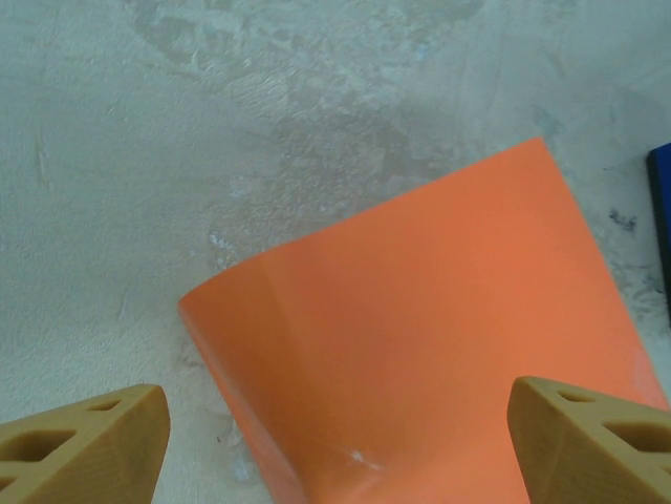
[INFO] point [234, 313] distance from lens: 0.115 m
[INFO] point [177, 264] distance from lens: 0.172 m
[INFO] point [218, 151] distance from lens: 0.190 m
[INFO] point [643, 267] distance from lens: 0.300 m
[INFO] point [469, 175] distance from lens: 0.151 m
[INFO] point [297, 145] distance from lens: 0.208 m
